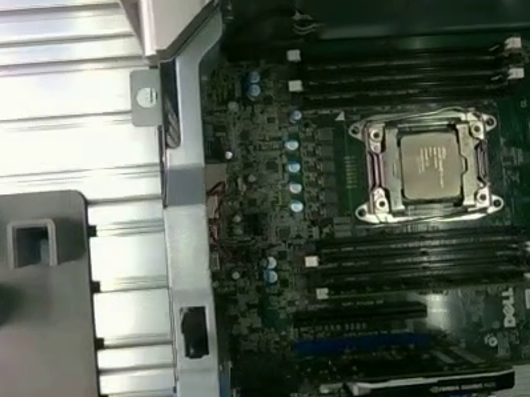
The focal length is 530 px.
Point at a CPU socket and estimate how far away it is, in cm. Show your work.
Pixel: (426, 157)
Edges: (368, 171), (488, 161)
Span in pixels = √((488 - 368)² + (171 - 161)²) = 120 px
Actual span ≈ 8.2 cm
Depth = focal length · actual span / span in pixels = 530 · 8.2 / 120 = 36.2 cm
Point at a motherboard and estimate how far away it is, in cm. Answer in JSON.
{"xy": [418, 196], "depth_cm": 35.1}
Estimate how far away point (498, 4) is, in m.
0.319
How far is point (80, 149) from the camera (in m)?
0.374
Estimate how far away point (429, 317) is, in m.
0.356
